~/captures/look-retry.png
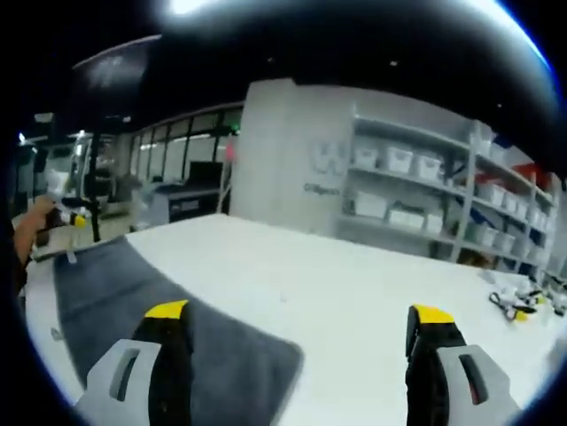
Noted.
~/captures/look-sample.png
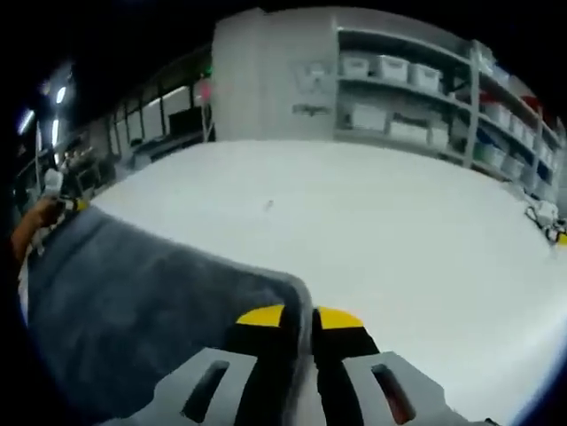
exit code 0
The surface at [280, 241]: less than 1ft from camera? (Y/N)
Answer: Y
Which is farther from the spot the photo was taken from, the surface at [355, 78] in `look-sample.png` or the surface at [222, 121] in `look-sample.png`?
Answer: The surface at [222, 121] in `look-sample.png`
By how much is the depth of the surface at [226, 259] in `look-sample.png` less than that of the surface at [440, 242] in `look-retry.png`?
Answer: 6.2ft
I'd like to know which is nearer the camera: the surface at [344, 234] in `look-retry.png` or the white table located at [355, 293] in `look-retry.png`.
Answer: The white table located at [355, 293] in `look-retry.png`
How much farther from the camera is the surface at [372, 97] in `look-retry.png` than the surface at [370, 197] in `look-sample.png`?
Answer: 6.0ft
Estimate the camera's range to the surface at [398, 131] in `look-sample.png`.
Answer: 5.3ft
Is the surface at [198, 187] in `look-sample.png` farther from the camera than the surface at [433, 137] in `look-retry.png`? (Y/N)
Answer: N
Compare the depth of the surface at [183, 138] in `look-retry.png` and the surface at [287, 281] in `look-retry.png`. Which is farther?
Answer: The surface at [183, 138] in `look-retry.png`
